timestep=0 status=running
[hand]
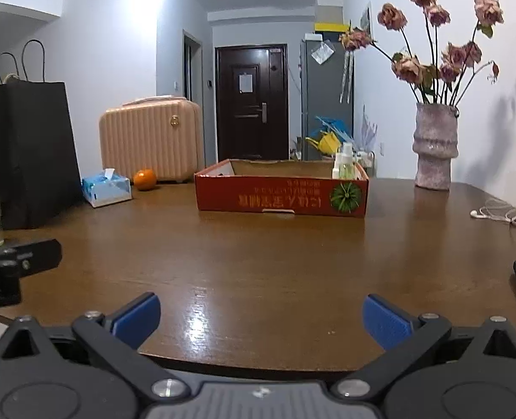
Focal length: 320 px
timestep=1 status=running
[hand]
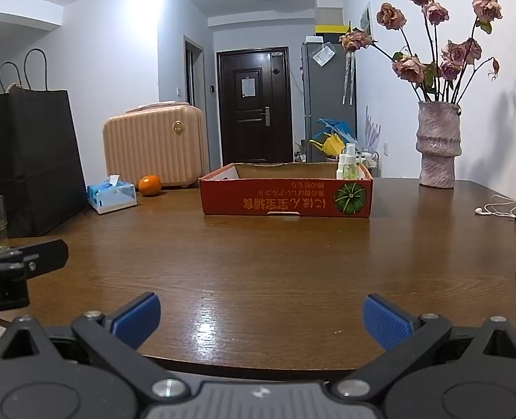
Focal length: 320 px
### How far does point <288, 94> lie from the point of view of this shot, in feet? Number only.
16.1

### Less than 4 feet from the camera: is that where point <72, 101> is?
No

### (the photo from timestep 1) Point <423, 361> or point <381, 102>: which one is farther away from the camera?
point <381, 102>

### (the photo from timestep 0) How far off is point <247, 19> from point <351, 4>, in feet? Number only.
7.5

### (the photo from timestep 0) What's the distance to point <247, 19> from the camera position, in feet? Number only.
14.7

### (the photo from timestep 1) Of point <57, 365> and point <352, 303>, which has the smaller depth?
point <57, 365>

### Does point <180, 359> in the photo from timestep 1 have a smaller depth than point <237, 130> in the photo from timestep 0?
Yes

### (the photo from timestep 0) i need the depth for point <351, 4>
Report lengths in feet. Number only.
9.0

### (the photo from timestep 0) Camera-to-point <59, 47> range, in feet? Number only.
9.3

